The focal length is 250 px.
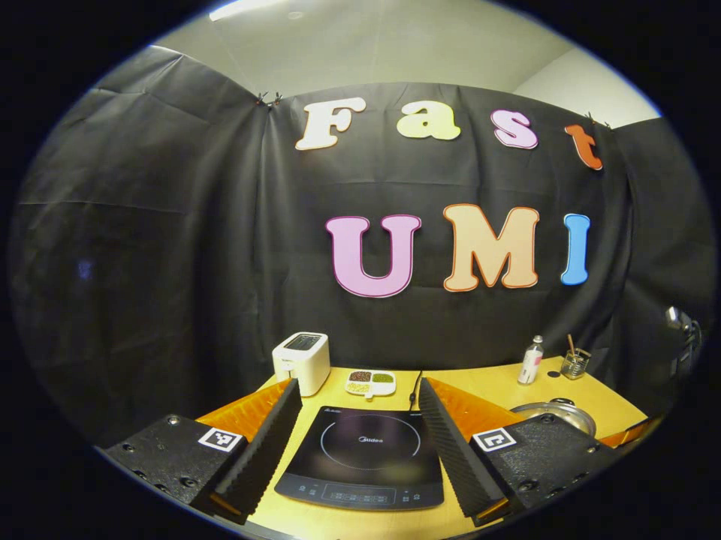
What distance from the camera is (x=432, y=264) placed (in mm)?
737

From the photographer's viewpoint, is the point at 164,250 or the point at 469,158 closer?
the point at 164,250

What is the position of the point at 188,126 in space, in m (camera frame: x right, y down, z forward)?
(-0.547, -0.526, 0.481)

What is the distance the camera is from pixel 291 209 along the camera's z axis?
2.796ft

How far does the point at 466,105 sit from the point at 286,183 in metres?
0.812

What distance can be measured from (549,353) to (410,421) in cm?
65.2

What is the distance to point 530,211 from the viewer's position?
640mm

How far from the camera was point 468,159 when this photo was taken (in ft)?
2.245

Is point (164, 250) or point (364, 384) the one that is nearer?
point (164, 250)

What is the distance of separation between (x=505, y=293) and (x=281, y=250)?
0.810 meters

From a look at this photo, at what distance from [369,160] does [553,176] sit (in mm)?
700

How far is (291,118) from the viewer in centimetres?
85.8

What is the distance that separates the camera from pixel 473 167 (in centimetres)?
67.7

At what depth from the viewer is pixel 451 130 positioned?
2.279 feet

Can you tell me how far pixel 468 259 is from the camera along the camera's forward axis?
69.9 cm

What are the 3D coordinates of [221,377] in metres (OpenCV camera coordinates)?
(-0.510, 0.445, 0.689)
